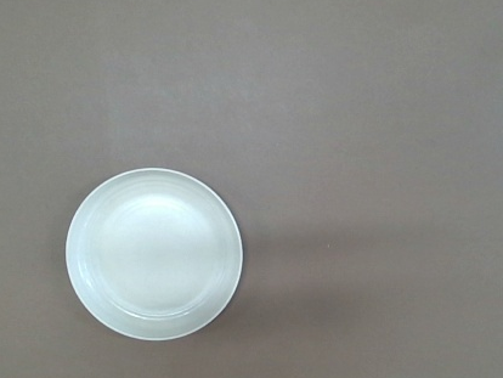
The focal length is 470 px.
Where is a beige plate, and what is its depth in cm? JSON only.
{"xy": [153, 254], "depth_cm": 55.1}
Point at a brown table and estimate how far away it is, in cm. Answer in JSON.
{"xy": [424, 120], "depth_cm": 53.5}
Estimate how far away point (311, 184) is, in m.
0.54
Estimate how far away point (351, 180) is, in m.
0.54
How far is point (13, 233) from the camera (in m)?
0.55
